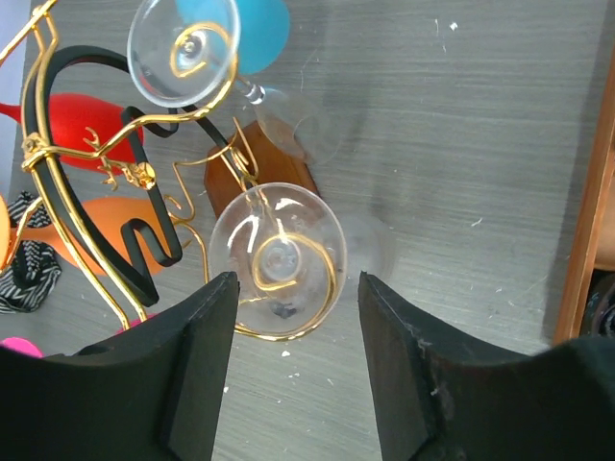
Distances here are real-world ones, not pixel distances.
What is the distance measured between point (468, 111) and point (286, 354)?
35.0 cm

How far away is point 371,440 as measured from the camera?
0.435m

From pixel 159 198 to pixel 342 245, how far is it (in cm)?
18.4

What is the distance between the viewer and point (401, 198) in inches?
16.56

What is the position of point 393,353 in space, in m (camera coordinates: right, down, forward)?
(0.022, 0.029, 0.091)

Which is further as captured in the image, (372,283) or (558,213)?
(558,213)

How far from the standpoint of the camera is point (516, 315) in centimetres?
37.9

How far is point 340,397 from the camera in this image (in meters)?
0.448

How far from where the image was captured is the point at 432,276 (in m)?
0.409

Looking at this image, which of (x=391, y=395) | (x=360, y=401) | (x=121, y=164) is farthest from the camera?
(x=360, y=401)

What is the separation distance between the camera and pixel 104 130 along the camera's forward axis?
367 mm

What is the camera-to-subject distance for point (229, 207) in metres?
0.177

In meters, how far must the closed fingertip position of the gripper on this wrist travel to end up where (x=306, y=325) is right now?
0.029

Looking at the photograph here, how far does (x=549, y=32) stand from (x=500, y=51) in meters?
0.044

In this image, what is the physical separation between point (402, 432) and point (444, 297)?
1.136 ft

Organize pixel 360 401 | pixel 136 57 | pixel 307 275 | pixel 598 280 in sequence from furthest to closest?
1. pixel 360 401
2. pixel 598 280
3. pixel 136 57
4. pixel 307 275

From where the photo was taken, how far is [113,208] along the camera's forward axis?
0.351 m

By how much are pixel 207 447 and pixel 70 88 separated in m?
0.695

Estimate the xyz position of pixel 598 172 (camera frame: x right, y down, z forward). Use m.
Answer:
(0.257, -0.054, 0.324)

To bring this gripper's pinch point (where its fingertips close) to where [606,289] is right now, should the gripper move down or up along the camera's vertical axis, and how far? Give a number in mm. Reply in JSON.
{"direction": "down", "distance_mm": 26}

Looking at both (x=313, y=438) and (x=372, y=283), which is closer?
(x=372, y=283)

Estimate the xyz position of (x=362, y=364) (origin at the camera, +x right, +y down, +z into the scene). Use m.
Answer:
(0.070, 0.150, 0.437)

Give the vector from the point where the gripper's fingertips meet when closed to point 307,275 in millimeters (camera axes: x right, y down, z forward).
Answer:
(4, 0, 22)

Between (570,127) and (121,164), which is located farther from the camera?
(570,127)

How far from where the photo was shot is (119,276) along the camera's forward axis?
218mm

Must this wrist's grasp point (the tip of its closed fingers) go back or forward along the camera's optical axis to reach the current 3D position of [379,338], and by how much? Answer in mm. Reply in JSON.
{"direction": "back", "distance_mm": 42}

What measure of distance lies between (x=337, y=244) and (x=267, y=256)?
0.113 ft
